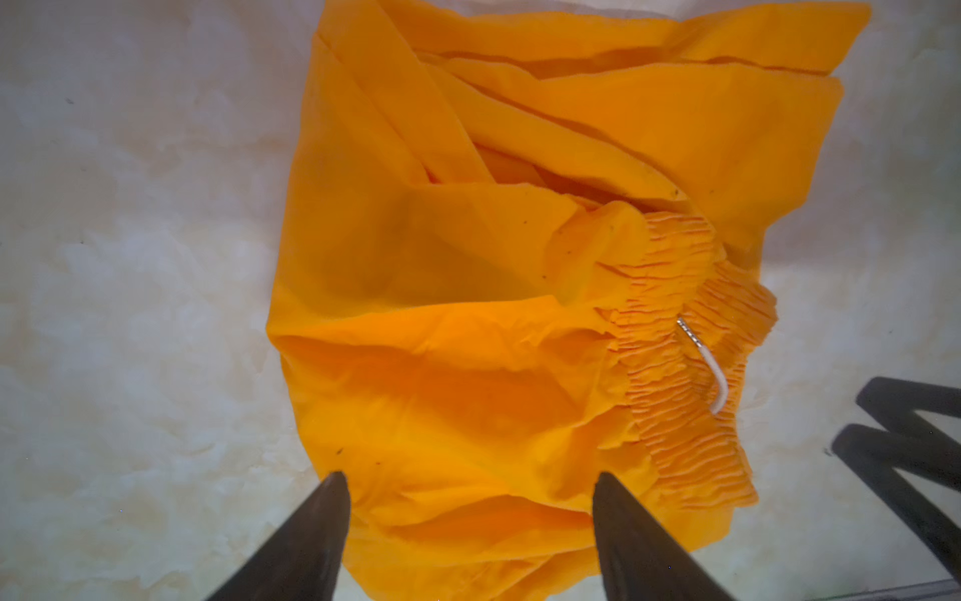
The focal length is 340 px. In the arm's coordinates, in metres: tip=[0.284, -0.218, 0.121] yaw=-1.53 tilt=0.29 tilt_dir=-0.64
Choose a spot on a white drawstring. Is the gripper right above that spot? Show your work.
White drawstring: pixel (702, 347)
Where the gripper would land: (440, 381)
Gap right in the image ~ 0.138 m
Gap up in the image ~ 0.007 m
Image right, in the arm's axes = (cos(yaw), sin(yaw)) = (cos(-1.53), sin(-1.53)) = (0.041, -0.999)
Image up, in the arm's axes = (-sin(yaw), cos(yaw)) = (0.999, 0.041)
Move = gap right * image right + gap up * image up = 0.138 * (0.041, -0.999) + 0.007 * (0.999, 0.041) = (0.013, -0.138) m
New position = tip + move = (0.284, -0.218) + (0.013, -0.138) = (0.297, -0.356) m
Length of the move = sqrt(0.013**2 + (-0.138)**2) = 0.139 m
Lined up (within 0.02 m)? 0.139 >= 0.02, so no
